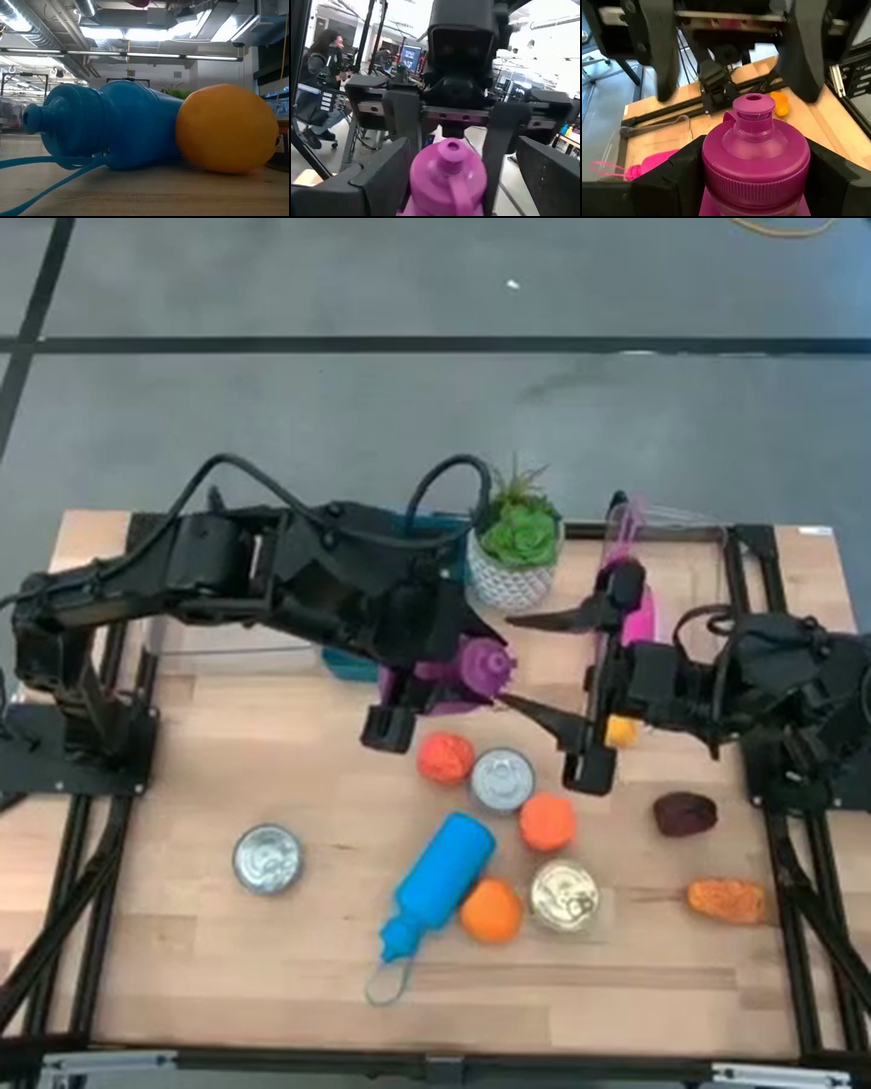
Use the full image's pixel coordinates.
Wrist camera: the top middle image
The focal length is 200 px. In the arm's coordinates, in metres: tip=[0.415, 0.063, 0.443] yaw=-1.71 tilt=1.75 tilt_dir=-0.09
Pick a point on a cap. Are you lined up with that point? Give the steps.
Cap: pixel (448, 162)
Where the gripper would land, going straight down: (462, 155)
Offset right in the image ~ -0.007 m
Offset up in the image ~ -0.004 m
Image right, in the arm's axes = (cos(yaw), sin(yaw)) = (cos(-1.71), sin(-1.71)) = (-0.139, -0.990)
Image up, in the arm's axes = (-sin(yaw), cos(yaw)) = (0.990, -0.139)
Move = offset right * image right + offset up * image up = -0.007 * (-0.139, -0.990) + (-0.004) * (0.990, -0.139) = (-0.003, 0.007) m
Target = tip + move = (0.415, 0.063) + (-0.003, 0.007) = (0.412, 0.070) m
Length of the move = sqrt((-0.003)**2 + 0.007**2) = 0.008 m
Lined up (within 0.02 m)? 0.008 < 0.02, so yes
